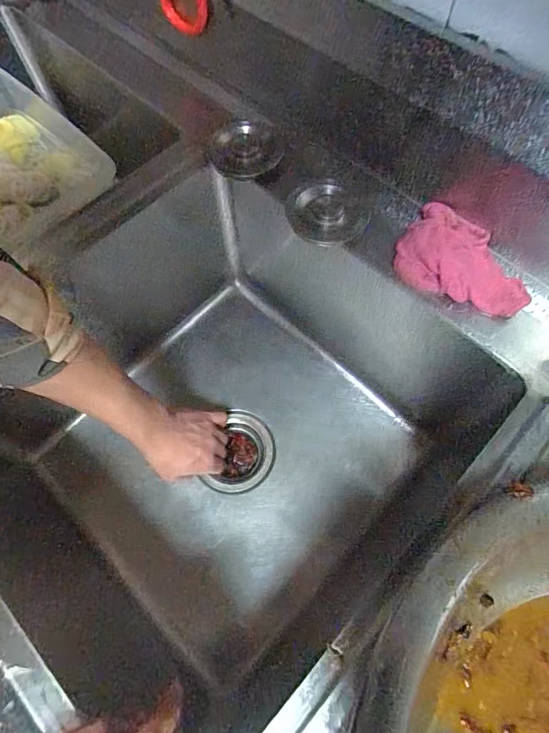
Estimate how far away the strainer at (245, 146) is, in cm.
46.9
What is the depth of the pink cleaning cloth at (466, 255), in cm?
38.6
